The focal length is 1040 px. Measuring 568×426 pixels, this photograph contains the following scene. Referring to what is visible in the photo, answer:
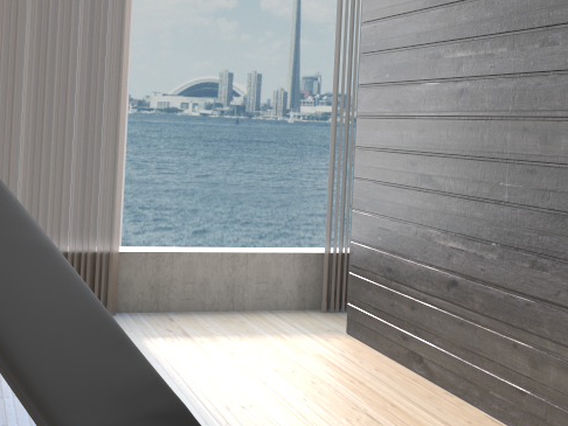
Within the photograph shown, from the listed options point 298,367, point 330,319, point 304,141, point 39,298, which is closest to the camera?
point 39,298

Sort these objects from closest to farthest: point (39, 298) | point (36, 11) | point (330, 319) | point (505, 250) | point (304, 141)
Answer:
point (39, 298) < point (505, 250) < point (36, 11) < point (330, 319) < point (304, 141)

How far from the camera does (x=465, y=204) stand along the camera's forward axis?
326 cm

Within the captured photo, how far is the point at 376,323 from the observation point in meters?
3.95

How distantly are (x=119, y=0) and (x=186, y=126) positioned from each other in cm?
3072

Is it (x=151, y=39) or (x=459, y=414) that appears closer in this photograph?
(x=459, y=414)

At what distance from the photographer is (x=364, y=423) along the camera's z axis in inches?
117

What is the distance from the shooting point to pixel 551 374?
2.77 meters

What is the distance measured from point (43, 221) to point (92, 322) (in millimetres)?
1948

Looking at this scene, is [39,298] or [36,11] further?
[36,11]

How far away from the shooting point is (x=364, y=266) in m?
4.08

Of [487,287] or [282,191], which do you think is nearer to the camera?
[487,287]

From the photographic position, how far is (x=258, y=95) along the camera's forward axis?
34.3 m

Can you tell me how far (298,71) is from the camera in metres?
33.9

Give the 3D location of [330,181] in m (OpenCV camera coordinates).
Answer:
(0.21, -0.14, 4.67)

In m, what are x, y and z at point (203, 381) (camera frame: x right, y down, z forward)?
(-0.25, 0.53, 3.40)

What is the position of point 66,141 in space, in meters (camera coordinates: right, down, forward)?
(-0.89, -0.30, 4.32)

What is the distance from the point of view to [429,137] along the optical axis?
3521 millimetres

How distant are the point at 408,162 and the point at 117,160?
1335 mm

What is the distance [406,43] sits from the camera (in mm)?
3724

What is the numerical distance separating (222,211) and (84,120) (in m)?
30.5

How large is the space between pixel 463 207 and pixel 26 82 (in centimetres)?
195

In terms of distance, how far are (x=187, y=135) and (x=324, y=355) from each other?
31407mm
